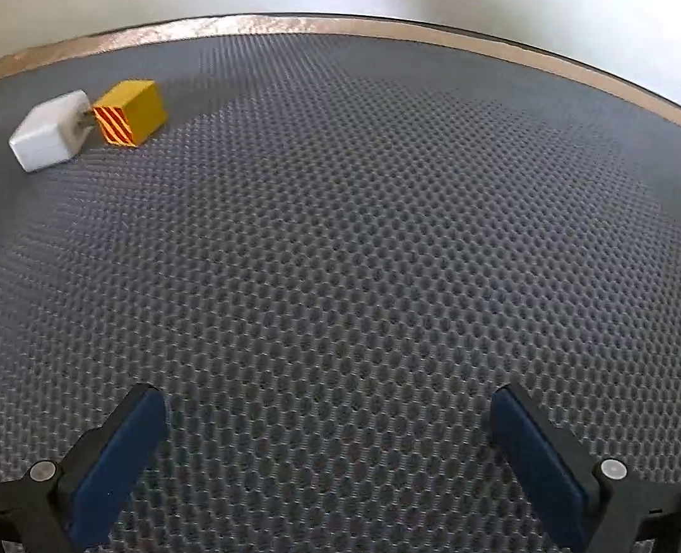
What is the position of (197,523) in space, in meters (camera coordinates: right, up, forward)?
(-0.042, -0.074, 0.093)

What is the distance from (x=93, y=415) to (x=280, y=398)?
0.071 metres

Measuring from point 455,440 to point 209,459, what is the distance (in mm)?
77

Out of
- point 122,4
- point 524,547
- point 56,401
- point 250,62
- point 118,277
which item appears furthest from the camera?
point 122,4

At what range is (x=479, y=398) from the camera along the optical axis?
0.392 ft

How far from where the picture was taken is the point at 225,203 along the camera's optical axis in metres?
0.176

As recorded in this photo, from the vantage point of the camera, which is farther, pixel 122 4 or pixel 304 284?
pixel 122 4

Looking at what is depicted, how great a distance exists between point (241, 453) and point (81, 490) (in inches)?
2.24

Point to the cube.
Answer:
(130,122)

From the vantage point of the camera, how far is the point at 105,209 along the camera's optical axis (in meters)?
0.177

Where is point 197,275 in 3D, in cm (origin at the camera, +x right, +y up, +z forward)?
(-5.9, 0.1, 15.3)

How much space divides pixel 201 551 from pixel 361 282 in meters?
0.111

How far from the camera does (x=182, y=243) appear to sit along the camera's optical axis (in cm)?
16.1

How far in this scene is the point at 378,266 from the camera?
0.502 feet

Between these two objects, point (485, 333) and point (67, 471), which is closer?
point (67, 471)

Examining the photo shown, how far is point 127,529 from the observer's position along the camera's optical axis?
0.088m

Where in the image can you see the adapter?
[50, 139]

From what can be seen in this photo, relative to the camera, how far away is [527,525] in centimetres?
9.1

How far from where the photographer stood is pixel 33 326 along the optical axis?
135 mm
